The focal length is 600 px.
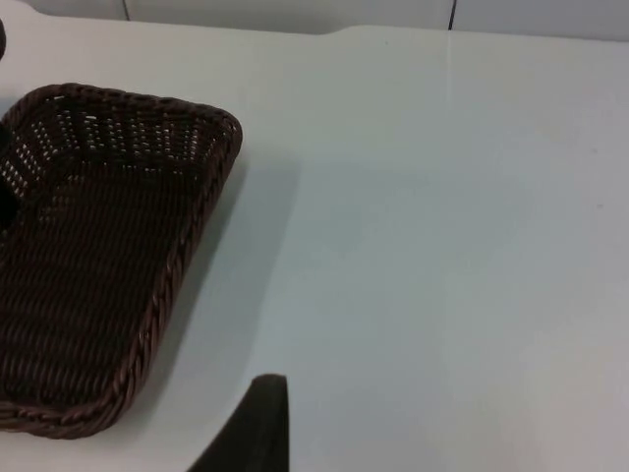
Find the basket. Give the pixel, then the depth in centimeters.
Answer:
(99, 246), 48.7 centimeters

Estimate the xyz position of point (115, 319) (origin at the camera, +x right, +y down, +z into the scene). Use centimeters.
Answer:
(-14.6, 4.9, 44.3)

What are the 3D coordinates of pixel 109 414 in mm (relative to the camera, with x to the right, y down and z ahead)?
(-104, 82, 308)

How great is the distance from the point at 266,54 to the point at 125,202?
272 millimetres

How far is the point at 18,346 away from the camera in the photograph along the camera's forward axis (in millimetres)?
426

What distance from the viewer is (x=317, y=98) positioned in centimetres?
63.3

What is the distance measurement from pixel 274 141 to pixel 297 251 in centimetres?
14.5

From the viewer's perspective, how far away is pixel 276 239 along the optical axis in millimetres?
504

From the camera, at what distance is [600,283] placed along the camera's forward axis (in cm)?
47.2

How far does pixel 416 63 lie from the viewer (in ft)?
2.217

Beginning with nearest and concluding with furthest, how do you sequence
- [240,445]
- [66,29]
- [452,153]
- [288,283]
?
[240,445] → [288,283] → [452,153] → [66,29]

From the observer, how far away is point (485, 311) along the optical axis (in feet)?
1.495

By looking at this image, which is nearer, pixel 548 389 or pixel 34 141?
pixel 548 389

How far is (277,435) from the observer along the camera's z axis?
0.302 ft

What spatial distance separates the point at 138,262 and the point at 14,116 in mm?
165

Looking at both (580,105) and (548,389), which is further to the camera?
(580,105)

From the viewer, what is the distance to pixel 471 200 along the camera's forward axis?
53.4 cm

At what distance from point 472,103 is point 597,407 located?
13.48 inches
